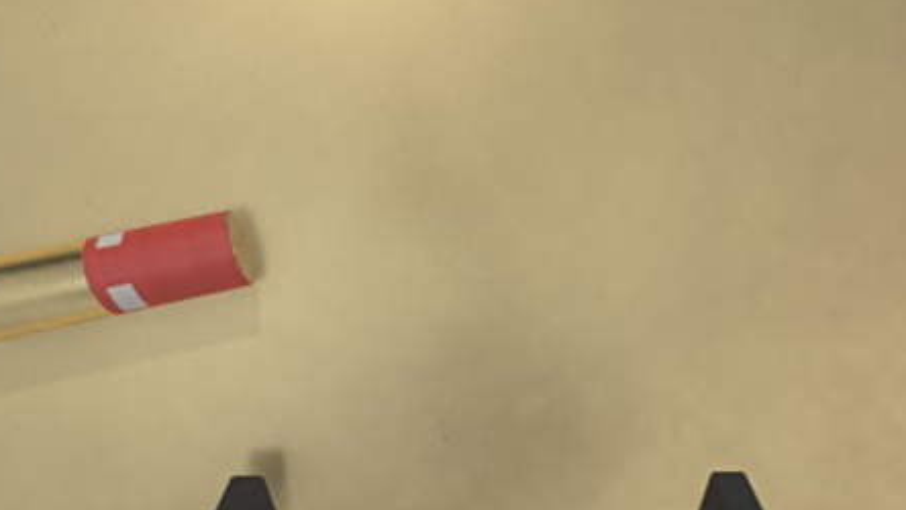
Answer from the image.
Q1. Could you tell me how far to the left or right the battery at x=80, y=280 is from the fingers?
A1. 68 millimetres left

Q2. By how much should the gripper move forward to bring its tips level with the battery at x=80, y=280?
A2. 10 millimetres

